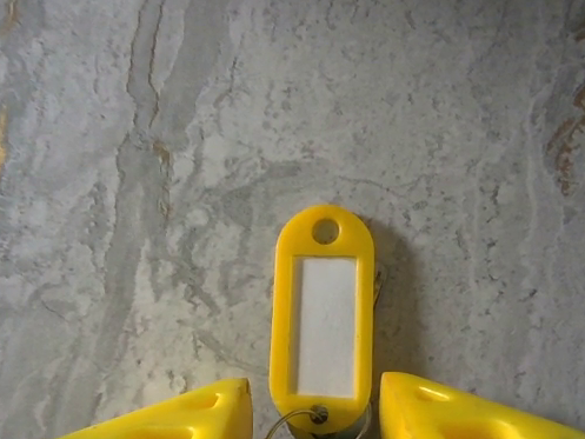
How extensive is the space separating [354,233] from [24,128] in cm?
8.6

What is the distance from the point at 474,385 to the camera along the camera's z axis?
0.097 metres

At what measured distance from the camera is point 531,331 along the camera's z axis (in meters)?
0.098

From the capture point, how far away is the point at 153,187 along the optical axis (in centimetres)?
11.1

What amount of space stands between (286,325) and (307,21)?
75mm

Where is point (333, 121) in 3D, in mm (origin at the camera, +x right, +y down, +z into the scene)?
(10, -23, 110)

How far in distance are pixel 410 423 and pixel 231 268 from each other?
0.172 ft

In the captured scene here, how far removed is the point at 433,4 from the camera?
0.114 meters

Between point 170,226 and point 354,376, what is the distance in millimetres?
54

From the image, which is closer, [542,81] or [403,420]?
[403,420]

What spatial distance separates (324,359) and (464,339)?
31 millimetres

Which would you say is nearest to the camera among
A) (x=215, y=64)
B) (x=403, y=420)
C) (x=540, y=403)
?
(x=403, y=420)

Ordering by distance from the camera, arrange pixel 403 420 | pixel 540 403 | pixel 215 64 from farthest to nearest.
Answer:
pixel 215 64 → pixel 540 403 → pixel 403 420

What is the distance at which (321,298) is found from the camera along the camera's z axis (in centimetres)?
10.2

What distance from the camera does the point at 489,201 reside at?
0.341 feet

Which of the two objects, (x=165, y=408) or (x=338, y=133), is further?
(x=338, y=133)

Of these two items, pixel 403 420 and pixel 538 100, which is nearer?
pixel 403 420

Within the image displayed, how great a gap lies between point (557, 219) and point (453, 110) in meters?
0.035

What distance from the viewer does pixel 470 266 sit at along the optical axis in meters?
0.102

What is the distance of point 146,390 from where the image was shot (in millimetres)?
103

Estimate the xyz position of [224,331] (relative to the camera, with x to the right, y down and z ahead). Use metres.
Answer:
(-0.015, 0.025, 0.104)

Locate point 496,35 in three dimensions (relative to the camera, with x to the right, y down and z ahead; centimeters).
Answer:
(5.0, -4.5, 11.1)

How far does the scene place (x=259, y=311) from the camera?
0.104 metres
